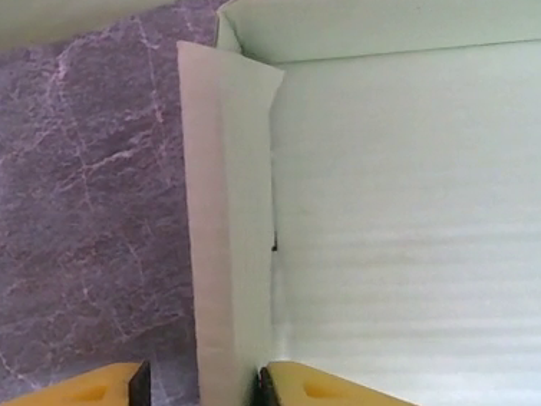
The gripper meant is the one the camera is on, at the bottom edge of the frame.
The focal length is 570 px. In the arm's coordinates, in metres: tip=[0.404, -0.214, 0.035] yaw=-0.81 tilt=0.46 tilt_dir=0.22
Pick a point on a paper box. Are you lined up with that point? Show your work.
Paper box: pixel (461, 208)
Where the gripper would land: (202, 389)
Error right in the image ≈ 0.055 m
Error up in the image ≈ 0.027 m
Image right, in the arm's axes = (cos(yaw), sin(yaw)) = (cos(-0.81), sin(-0.81)) = (0.689, -0.724)
Image up, in the arm's axes = (-sin(yaw), cos(yaw)) = (0.724, 0.689)
Move = error right × image right + error up × image up = 0.055 × (0.689, -0.724) + 0.027 × (0.724, 0.689) = (0.057, -0.021) m
Goal = tip + move = (0.404, -0.214) + (0.057, -0.021) = (0.461, -0.235) m
Length of the move = √(0.057² + (-0.021)²) = 0.061 m
Lined up (within 0.02 m)? 0.061 ≥ 0.02, so no
